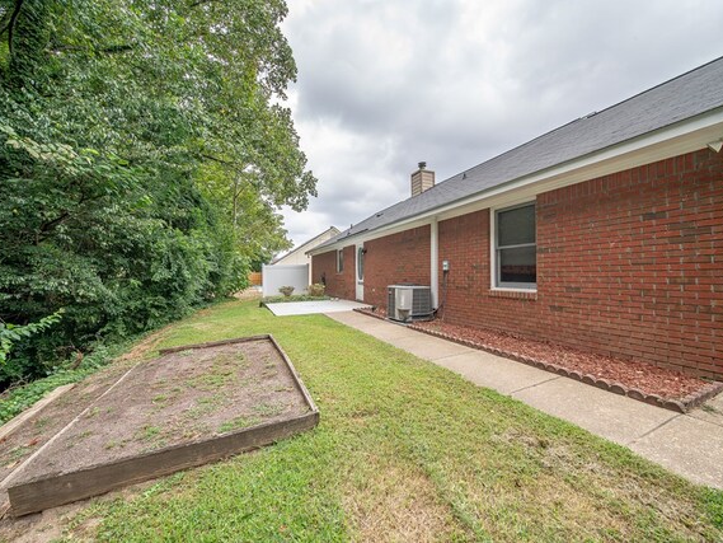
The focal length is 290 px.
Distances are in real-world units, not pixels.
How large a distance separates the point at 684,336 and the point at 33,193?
901 cm

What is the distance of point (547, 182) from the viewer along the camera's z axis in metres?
4.34

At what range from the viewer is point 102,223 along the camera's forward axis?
5.66 metres

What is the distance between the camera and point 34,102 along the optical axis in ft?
14.8

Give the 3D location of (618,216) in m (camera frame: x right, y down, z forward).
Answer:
(3.40, -0.72, 3.62)

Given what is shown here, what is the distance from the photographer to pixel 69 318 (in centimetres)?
622

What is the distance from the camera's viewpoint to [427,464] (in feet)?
6.23

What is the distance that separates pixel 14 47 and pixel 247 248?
17.7 m

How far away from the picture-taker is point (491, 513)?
152 centimetres

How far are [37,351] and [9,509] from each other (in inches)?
250

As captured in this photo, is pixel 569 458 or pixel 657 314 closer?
pixel 569 458

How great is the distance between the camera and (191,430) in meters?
2.37

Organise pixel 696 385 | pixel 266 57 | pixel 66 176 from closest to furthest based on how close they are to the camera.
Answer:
pixel 696 385 → pixel 66 176 → pixel 266 57

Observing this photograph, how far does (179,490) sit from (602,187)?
5.47 metres

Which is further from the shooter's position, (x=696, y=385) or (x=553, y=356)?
(x=553, y=356)

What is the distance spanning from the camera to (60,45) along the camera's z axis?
17.6 ft

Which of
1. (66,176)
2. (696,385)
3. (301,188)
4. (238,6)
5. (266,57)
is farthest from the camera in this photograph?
(301,188)

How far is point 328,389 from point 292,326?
3.89m

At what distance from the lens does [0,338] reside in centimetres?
303

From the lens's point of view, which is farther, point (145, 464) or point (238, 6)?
point (238, 6)

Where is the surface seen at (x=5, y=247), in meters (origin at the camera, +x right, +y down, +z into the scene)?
(-5.70, -0.39, 4.91)

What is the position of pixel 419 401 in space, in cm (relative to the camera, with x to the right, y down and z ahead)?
(59, 129, 282)

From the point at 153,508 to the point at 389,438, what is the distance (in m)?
1.50
